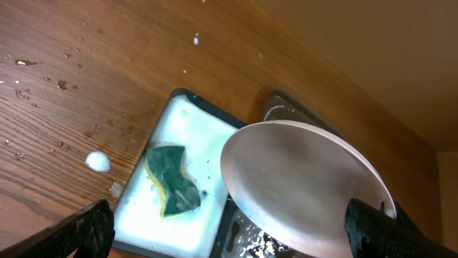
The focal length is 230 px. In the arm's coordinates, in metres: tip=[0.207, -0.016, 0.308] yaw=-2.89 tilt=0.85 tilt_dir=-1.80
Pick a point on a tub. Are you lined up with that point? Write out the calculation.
Tub: pixel (136, 208)
Spot straight below the gripper: (133, 197)
Gap right in the image ≈ 0.005 m
Gap up in the image ≈ -0.016 m
Image right, in the arm's axes = (cos(yaw), sin(yaw)) = (cos(-2.89), sin(-2.89)) = (-0.969, -0.249)
Image up, in the arm's axes = (-sin(yaw), cos(yaw)) = (0.249, -0.969)
Move = gap right × image right + gap up × image up = 0.005 × (-0.969, -0.249) + (-0.016) × (0.249, -0.969) = (-0.009, 0.014) m
Target = tip + move = (0.207, -0.016) + (-0.009, 0.014) = (0.198, -0.002) m
Length of the move = √((-0.009)² + 0.014²) = 0.017 m
Lined up (within 0.02 m)? 0.017 < 0.02, so yes
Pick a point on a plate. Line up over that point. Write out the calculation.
Plate: pixel (308, 187)
Spot straight below the gripper: (133, 197)
Gap right in the image ≈ 0.145 m
Gap up in the image ≈ 0.014 m
Image right, in the arm's axes = (cos(yaw), sin(yaw)) = (cos(-2.89), sin(-2.89)) = (-0.969, -0.249)
Image up, in the arm's axes = (-sin(yaw), cos(yaw)) = (0.249, -0.969)
Move = gap right × image right + gap up × image up = 0.145 × (-0.969, -0.249) + 0.014 × (0.249, -0.969) = (-0.137, -0.050) m
Target = tip + move = (0.207, -0.016) + (-0.137, -0.050) = (0.070, -0.066) m
Length of the move = √((-0.137)² + (-0.050)²) = 0.146 m
Lined up before moving (within 0.02 m)? 0.146 ≥ 0.02, so no
